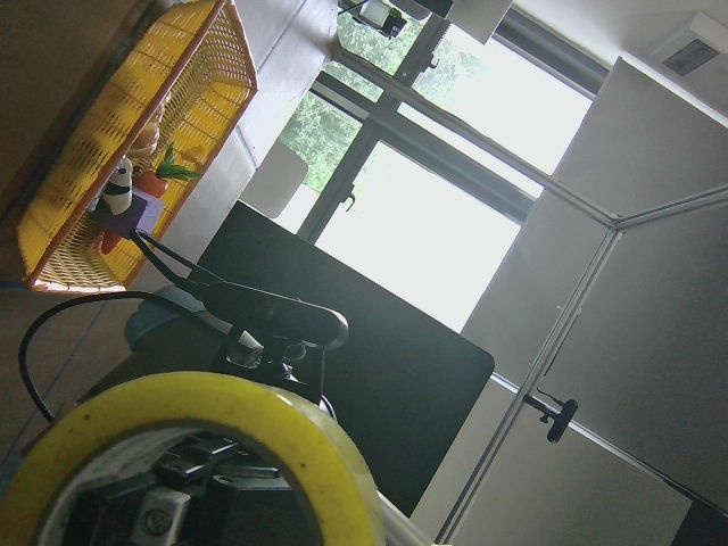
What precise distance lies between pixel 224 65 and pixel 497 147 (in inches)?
33.92

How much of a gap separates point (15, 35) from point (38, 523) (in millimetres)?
453

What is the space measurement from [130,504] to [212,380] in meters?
0.05

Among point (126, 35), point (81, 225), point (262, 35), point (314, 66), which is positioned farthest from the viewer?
point (314, 66)

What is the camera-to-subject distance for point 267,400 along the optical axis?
6.33 inches

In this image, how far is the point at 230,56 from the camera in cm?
76.3

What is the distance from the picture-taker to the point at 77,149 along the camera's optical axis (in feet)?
1.93

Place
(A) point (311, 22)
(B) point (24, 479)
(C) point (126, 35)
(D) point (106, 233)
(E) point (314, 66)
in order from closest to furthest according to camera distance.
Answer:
1. (B) point (24, 479)
2. (C) point (126, 35)
3. (D) point (106, 233)
4. (A) point (311, 22)
5. (E) point (314, 66)

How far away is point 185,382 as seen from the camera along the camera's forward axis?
0.16 metres

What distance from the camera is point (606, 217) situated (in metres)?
1.42

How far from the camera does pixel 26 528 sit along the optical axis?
150mm

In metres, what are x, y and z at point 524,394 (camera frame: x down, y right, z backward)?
(0.306, 0.416, -1.373)

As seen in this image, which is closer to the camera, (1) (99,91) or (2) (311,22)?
(1) (99,91)

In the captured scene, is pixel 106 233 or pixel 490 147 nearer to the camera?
pixel 106 233

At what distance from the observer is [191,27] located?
1.969 ft

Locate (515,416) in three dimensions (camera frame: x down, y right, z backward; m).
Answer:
(0.366, 0.393, -1.375)

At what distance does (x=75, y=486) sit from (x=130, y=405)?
2.8 cm

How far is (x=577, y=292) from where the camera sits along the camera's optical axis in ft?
4.57

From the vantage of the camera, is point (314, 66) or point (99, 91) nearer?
point (99, 91)

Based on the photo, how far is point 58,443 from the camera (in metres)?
0.16

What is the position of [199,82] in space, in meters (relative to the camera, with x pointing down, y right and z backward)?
(-0.294, -0.250, -0.802)

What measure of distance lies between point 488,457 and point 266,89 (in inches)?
40.61

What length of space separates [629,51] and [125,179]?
2.82 meters
